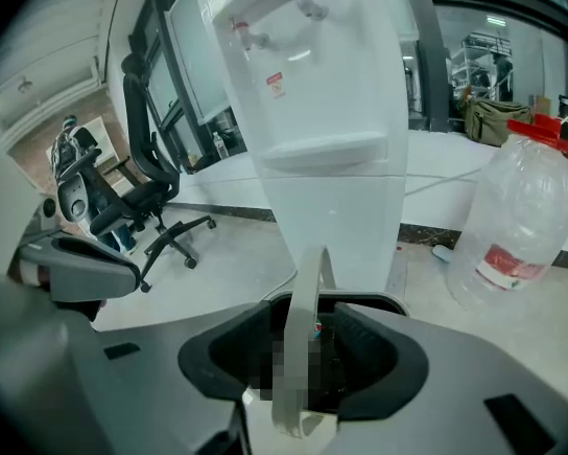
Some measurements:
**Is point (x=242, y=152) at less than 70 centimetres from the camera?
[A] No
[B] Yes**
A

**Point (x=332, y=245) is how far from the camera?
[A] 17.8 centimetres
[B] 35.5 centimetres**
B

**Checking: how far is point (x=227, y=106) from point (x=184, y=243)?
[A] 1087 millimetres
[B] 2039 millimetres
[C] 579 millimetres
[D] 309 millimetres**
A

